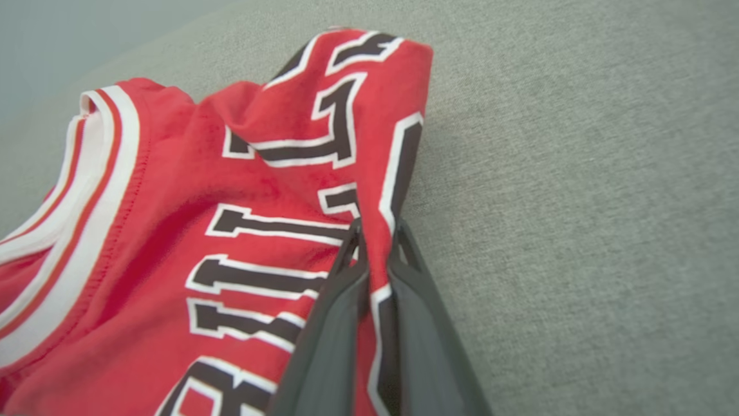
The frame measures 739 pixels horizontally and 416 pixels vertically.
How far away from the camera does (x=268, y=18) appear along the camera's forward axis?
0.25 metres

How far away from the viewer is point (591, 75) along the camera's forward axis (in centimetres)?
13.2

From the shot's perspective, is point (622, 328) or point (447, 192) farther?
point (447, 192)

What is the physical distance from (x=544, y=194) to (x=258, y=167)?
0.11 meters

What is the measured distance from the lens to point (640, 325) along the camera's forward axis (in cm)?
9.1

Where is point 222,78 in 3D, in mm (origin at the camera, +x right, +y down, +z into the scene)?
(-101, -89, 213)

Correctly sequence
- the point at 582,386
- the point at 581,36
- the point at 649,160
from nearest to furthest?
1. the point at 582,386
2. the point at 649,160
3. the point at 581,36

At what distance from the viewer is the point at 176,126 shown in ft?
0.47

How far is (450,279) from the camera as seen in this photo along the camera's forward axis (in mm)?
109

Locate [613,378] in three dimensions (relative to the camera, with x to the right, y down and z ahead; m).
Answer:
(0.067, 0.047, 0.086)

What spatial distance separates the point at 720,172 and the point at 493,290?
8.7 cm

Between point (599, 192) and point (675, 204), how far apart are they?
0.02m

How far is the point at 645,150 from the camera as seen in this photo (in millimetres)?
111

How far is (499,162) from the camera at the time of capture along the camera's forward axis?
0.408ft

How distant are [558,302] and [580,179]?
46 mm

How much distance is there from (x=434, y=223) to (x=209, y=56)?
0.750 feet

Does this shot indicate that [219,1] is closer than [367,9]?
No

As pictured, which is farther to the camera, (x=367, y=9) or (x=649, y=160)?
(x=367, y=9)

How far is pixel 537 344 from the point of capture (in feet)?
0.31

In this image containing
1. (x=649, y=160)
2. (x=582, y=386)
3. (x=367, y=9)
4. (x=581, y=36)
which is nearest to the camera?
(x=582, y=386)

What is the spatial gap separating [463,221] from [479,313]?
3.3cm

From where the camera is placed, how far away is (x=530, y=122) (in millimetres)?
129

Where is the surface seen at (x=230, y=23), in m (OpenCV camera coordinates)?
(-0.123, -0.163, 0.272)
